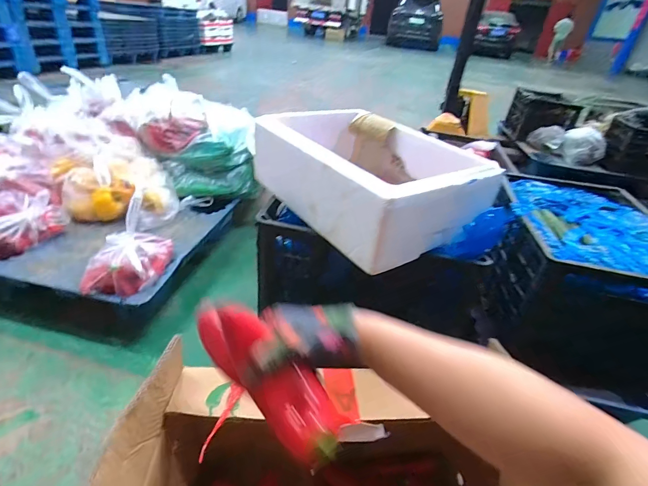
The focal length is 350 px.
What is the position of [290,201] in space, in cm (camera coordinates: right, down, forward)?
(-7.2, -8.9, 75.4)

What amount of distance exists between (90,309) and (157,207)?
14.28 inches

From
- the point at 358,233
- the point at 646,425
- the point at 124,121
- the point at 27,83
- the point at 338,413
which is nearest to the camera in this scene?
the point at 338,413

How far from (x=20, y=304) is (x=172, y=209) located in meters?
0.508

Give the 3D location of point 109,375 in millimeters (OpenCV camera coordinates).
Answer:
(-516, 320, 853)

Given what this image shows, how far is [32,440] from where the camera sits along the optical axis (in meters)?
0.738

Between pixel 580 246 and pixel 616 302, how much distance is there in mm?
130

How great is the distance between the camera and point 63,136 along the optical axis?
1137 millimetres

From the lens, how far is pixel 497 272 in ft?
3.022

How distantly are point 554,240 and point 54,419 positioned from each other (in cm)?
116.6

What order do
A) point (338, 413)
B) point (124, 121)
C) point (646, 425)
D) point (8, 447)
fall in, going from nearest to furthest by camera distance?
point (338, 413)
point (8, 447)
point (646, 425)
point (124, 121)

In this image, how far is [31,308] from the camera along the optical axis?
1.027 m

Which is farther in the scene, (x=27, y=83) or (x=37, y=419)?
(x=27, y=83)

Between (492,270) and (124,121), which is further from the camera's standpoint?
(124,121)

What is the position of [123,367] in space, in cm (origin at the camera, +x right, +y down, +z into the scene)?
(-49.2, 30.7, 87.0)

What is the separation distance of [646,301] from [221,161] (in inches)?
48.35

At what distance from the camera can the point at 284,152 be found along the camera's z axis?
28.00 inches

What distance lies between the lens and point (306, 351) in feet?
1.062

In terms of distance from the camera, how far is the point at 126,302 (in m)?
0.879

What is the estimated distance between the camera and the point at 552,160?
2.327m

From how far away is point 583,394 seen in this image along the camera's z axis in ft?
2.627

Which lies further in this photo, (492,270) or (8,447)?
(492,270)

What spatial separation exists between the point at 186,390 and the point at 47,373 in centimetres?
56.6
